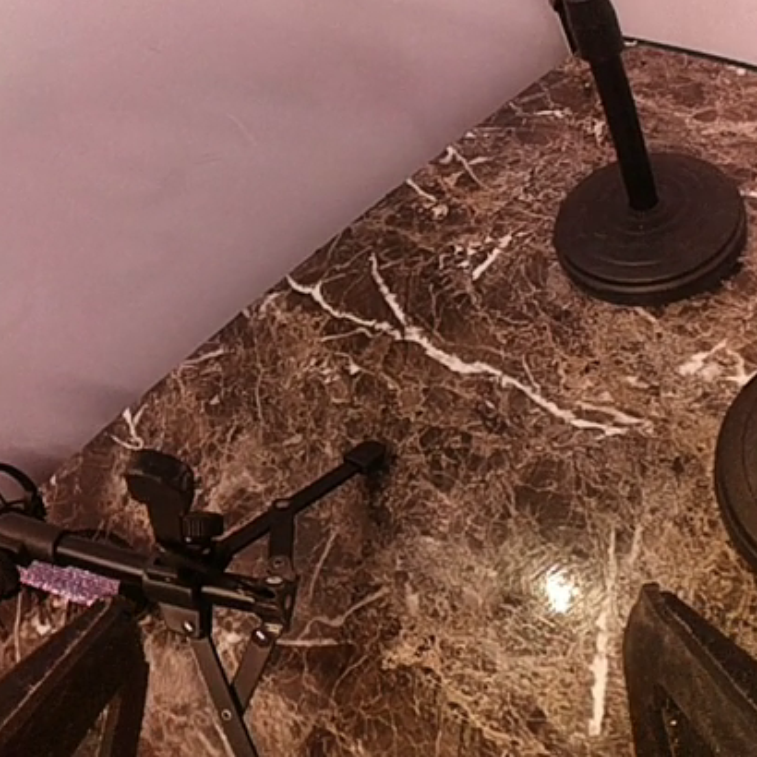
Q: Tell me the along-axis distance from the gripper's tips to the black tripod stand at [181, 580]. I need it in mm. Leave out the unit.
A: 92
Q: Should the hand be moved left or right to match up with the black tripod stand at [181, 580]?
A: left
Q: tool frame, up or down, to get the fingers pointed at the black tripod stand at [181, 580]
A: down
